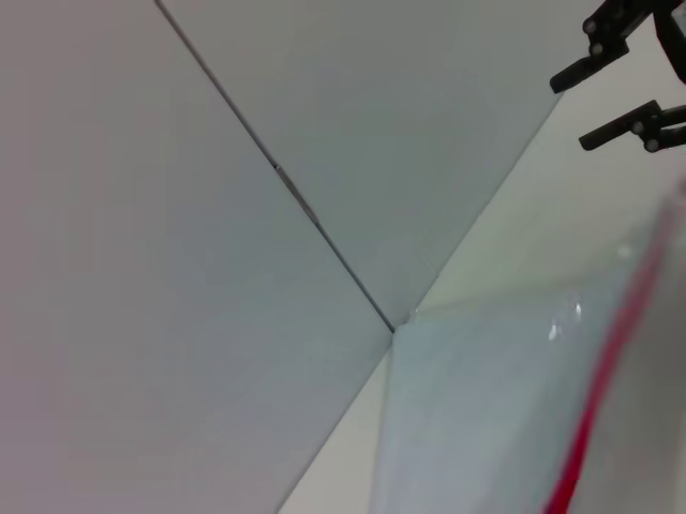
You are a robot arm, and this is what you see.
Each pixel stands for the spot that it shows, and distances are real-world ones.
Please determine how far apart pixel (53,376) and pixel (555,153) are.
Answer: 0.398 metres
Please determine how far apart pixel (245,15) and pixel (474,411) are.
Answer: 0.254 metres
Please determine how far apart pixel (433,301) and pixel (563,318) are.
Answer: 0.099 metres
In this picture, how far from the camera is pixel (53,376)?
Answer: 0.305 metres
Which is at a greater distance from the camera, pixel (73,222) or pixel (474,411)?
Answer: pixel (474,411)
Give the depth of pixel (563,318) relative to the camera.
Answer: 0.398 metres
Pixel (555,153) is how far from the camera?
Answer: 0.520 metres
